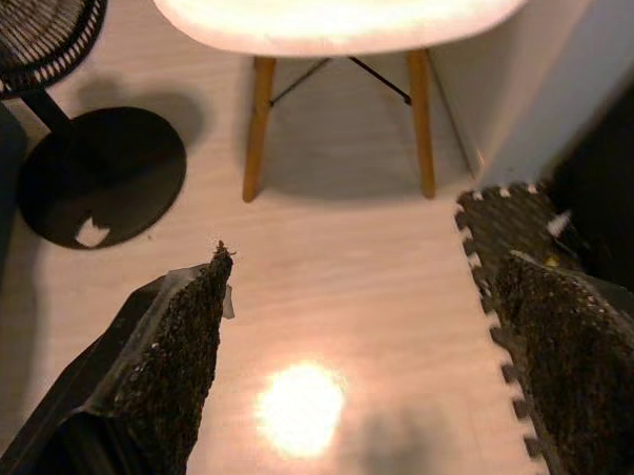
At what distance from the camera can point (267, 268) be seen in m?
0.816

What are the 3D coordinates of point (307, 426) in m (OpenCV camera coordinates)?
(-0.015, 0.311, 0.699)

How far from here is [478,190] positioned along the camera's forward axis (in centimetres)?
85.1

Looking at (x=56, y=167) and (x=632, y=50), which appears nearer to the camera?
(x=632, y=50)

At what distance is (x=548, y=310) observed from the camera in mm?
84

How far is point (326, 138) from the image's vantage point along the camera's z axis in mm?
931

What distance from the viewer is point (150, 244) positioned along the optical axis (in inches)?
32.96

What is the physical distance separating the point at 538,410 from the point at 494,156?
2.427 ft

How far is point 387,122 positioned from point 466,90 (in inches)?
7.30

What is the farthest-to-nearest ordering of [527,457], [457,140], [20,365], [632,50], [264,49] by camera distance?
1. [457,140]
2. [20,365]
3. [527,457]
4. [632,50]
5. [264,49]

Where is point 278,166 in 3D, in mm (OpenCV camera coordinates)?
(-82, -151, 904)

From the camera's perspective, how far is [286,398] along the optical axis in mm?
719

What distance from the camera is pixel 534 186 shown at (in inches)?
32.94

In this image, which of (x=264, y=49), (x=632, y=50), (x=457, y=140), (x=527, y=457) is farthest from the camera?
(x=457, y=140)

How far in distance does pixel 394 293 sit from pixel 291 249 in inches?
8.43

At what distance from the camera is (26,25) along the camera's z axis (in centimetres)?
54.7

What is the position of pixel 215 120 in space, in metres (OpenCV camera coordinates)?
(-0.229, -0.264, 0.959)

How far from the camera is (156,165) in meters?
0.889

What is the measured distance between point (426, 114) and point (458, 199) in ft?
0.690

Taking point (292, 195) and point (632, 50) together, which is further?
point (292, 195)

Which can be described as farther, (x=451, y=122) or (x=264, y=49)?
(x=451, y=122)

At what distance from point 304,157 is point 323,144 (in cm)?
5.2

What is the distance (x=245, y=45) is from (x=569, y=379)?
45.9 centimetres
